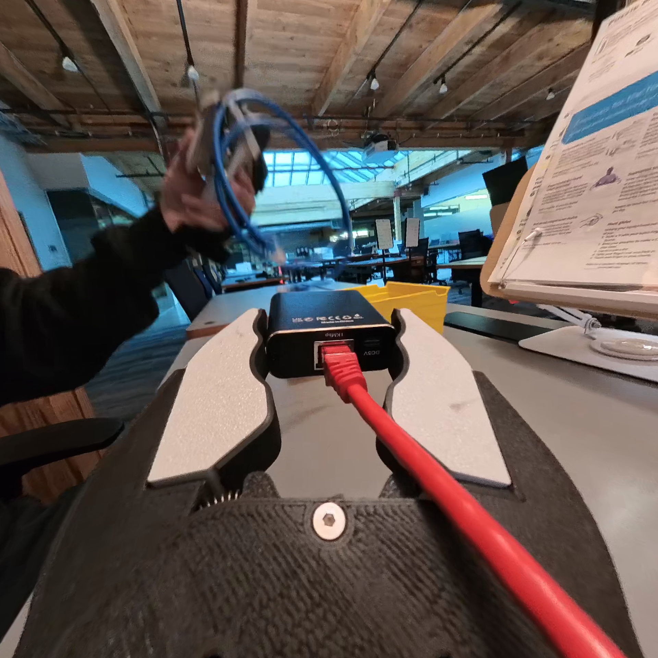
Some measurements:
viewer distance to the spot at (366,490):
21.6 centimetres
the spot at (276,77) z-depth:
386.8 centimetres
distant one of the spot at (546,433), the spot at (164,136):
the spot at (164,136)
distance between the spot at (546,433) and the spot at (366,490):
17.7 centimetres
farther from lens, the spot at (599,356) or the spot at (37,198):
the spot at (37,198)
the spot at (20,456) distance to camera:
38.7 centimetres
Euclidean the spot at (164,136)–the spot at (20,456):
545.3 centimetres
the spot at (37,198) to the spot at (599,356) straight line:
606.8 centimetres
